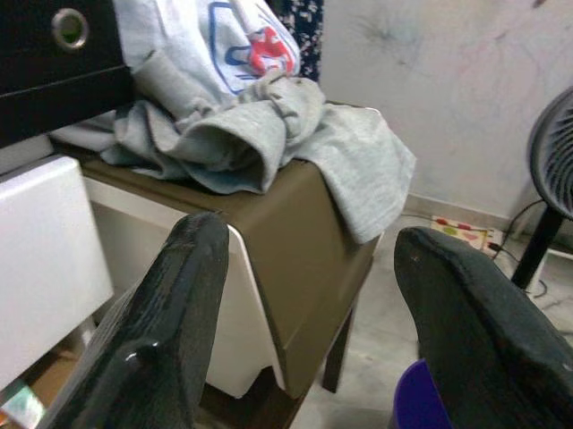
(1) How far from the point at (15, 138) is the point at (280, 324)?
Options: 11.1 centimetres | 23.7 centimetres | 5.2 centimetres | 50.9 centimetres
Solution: 23.7 centimetres
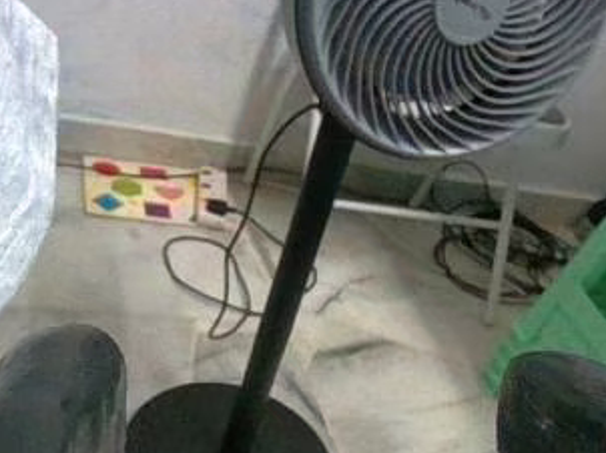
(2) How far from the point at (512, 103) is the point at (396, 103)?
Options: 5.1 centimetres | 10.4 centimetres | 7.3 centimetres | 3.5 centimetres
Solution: 10.4 centimetres
